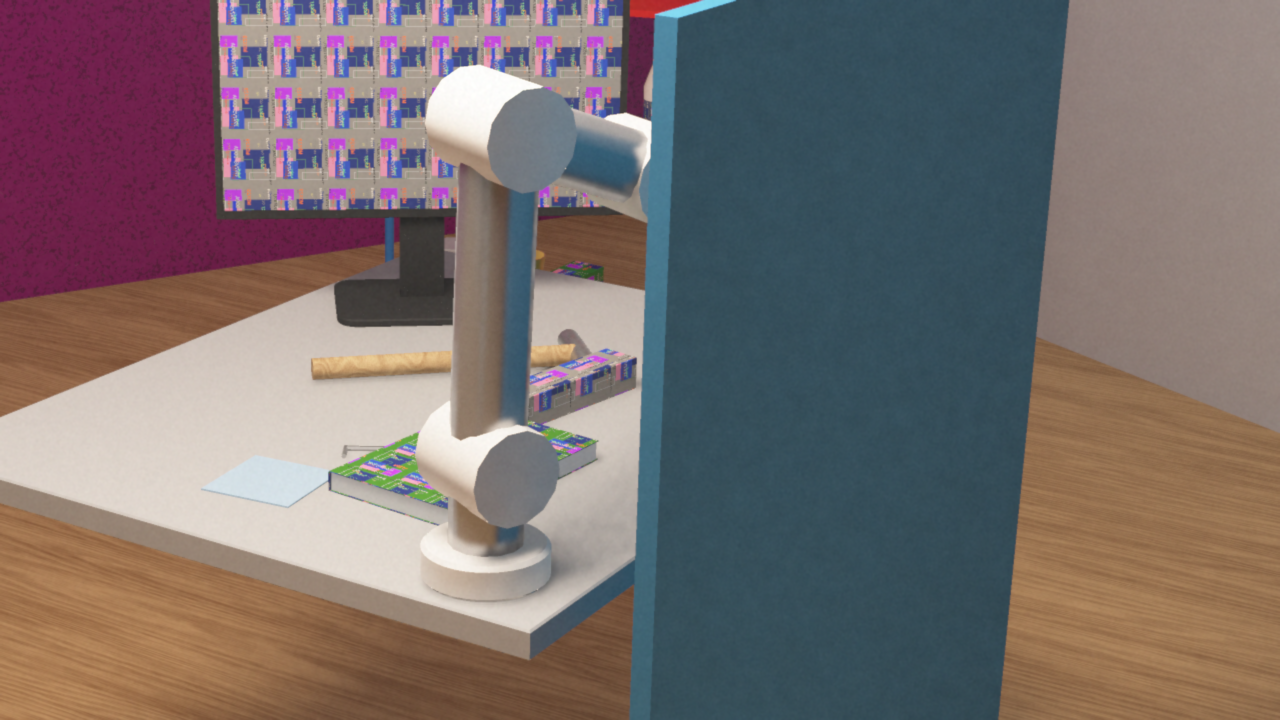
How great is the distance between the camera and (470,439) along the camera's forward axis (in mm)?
1947

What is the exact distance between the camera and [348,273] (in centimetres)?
528.2

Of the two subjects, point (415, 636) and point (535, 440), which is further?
point (415, 636)

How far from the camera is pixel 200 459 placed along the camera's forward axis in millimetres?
2271

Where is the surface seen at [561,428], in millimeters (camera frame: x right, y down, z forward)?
(-86, 75, 2390)

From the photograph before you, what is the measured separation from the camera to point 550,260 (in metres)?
5.44

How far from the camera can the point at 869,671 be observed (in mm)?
2336

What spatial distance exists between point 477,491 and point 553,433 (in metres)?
0.39

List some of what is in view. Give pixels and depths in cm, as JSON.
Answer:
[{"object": "hammer", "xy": [437, 360], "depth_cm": 252.9}, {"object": "monitor", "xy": [361, 113], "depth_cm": 268.3}]

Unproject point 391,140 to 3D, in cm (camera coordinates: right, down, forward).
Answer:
(-30.6, -27.0, 270.1)

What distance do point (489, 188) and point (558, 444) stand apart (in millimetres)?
475

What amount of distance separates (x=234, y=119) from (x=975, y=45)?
931 millimetres

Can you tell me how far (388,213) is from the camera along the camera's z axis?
8.961 ft

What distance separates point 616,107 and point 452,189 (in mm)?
229

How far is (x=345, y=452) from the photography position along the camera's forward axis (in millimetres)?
2290

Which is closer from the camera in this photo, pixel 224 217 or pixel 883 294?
pixel 883 294

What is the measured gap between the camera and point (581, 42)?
2698mm
